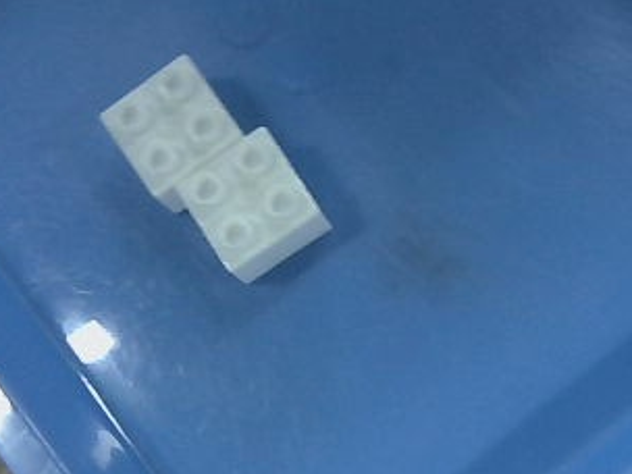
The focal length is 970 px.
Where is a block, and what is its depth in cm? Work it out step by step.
Position in the image: (171, 123)
Edges: (133, 166), (220, 104)
Apparent size = √((220 - 133)² + (166 - 104)²) = 107 px
Physical size ≈ 3.1 cm
Depth = focal length · physical size / apparent size = 970 · 3.1 / 107 = 28.1 cm
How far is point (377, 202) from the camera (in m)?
0.30
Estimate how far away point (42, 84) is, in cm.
31.5
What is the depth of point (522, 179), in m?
0.29
